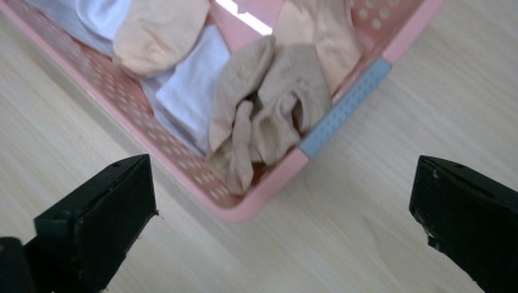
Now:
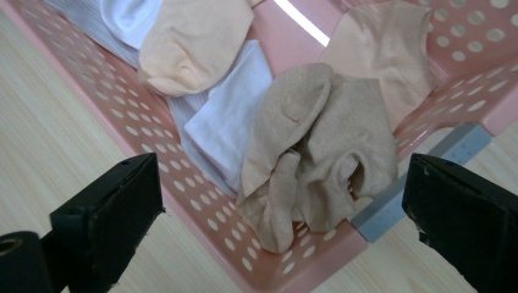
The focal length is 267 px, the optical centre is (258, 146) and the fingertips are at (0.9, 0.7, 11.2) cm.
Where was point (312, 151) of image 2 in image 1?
[261, 98]
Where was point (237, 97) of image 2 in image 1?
[200, 70]
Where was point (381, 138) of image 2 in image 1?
[317, 84]
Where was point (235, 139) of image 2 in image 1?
[201, 107]
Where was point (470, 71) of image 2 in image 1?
[385, 34]
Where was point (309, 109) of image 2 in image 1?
[256, 66]
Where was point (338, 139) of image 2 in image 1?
[281, 85]
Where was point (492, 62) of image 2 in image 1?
[398, 23]
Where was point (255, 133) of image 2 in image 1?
[217, 97]
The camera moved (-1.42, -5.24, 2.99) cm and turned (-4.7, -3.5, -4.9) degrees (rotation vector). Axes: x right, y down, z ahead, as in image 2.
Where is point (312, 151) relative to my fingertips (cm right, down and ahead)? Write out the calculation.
Match in image 1: (261, 98)
Lens distortion: small
Corrected for the turn = (261, 98) rotated by (4.7, 3.5, 4.9) degrees = (283, 76)
Disparity in y = 76 - 151 = -75 px
Pixels from centre = 76 - 146 = -70 px
Depth = (focal length · move down - pixels from centre · move ahead) / disparity = (267 · (-5.24) - (-70) · 2.99) / (-75) = (-1399.08 - (-209.3)) / (-75) = -1189.78 / (-75) = 15.9 cm
Right of the camera = (x - centre x) · depth / focal length = (312 - 258) · 15.9 / 267 = 3.2 cm
Down from the camera = (y - centre y) · depth / focal length = (151 - 146) · 15.9 / 267 = 0.3 cm
Offset = (right, down, depth) - fingertips = (3.2, 0.3, 15.9) - (0.9, 0.7, 11.2) = (2.3, -0.4, 4.7) cm
Is that point where the fingertips would close? no
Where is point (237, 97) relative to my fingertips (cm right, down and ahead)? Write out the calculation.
Match in image 1: (200, 70)
Lens distortion: small
Corrected for the turn = (200, 70) rotated by (4.7, 3.5, 4.9) degrees = (223, 43)
Disparity in y = 43 - 97 = -54 px
Pixels from centre = 43 - 146 = -103 px
Depth = (focal length · move down - pixels from centre · move ahead) / disparity = (267 · (-5.24) - (-103) · 2.99) / (-54) = (-1399.08 - (-307.97)) / (-54) = -1091.11 / (-54) = 20.2 cm
Right of the camera = (x - centre x) · depth / focal length = (237 - 258) · 20.2 / 267 = -1.6 cm
Down from the camera = (y - centre y) · depth / focal length = (97 - 146) · 20.2 / 267 = -3.7 cm
Offset = (right, down, depth) - fingertips = (-1.6, -3.7, 20.2) - (0.9, 0.7, 11.2) = (-2.5, -4.4, 9.0) cm
Is that point where the fingertips would close? no
